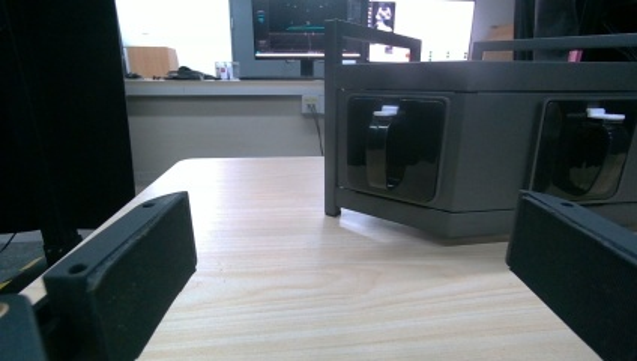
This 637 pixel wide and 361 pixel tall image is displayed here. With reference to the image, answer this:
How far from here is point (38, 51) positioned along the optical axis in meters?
1.058

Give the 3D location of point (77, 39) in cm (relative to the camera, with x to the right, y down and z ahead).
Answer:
(-79.9, -46.9, 107.4)

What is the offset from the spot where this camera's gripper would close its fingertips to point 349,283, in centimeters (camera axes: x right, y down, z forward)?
(0.7, 4.6, 5.9)

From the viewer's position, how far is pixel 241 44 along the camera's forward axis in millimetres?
3463

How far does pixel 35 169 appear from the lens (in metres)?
1.001

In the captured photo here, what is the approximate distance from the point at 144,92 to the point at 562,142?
1.580 meters

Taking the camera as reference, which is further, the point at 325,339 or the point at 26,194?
the point at 26,194

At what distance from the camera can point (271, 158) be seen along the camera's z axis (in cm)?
47.5

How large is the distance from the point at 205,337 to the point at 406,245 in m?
0.135

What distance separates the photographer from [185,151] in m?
1.589

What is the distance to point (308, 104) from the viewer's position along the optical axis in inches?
62.72

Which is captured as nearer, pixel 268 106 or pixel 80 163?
pixel 80 163

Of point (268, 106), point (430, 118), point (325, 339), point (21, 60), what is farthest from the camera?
point (268, 106)

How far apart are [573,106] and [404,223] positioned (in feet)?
0.406

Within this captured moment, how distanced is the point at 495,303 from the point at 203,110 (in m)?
1.574

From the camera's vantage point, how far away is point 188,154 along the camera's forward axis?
1.597m

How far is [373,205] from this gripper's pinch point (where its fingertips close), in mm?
127

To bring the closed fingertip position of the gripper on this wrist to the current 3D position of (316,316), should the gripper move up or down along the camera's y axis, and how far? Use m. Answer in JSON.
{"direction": "down", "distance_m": 0.053}

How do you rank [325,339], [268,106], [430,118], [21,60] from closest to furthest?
[325,339], [430,118], [21,60], [268,106]

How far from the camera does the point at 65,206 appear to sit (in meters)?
1.084

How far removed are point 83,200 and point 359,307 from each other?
1.251 meters

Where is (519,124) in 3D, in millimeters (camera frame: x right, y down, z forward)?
(120, -34, 195)

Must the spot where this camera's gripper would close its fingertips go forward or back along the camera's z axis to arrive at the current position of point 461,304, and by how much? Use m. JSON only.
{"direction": "forward", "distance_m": 0.043}

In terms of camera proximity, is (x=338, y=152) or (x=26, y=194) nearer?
(x=338, y=152)

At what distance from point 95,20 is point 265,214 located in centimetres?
121.2

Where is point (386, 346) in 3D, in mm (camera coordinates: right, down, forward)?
(27, 66, 130)

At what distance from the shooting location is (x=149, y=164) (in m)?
1.576
